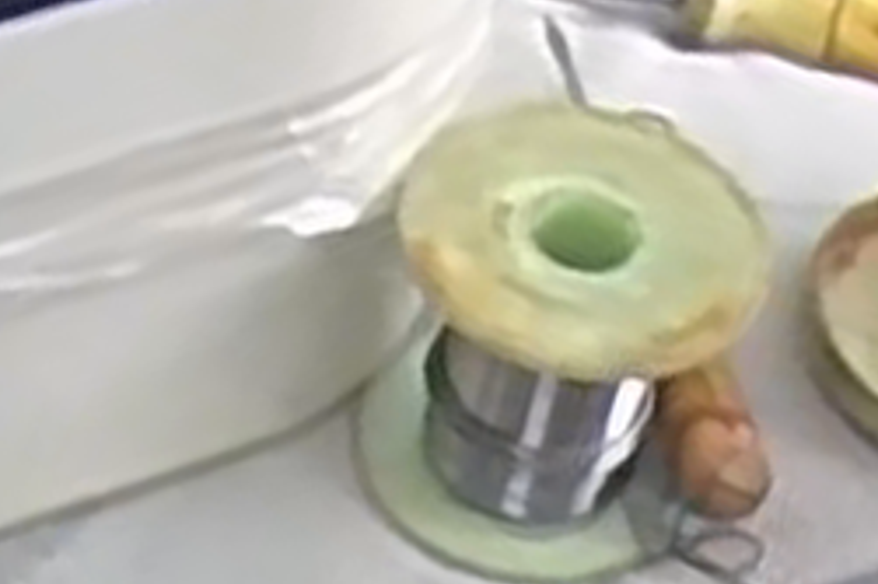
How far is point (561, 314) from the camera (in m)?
0.440
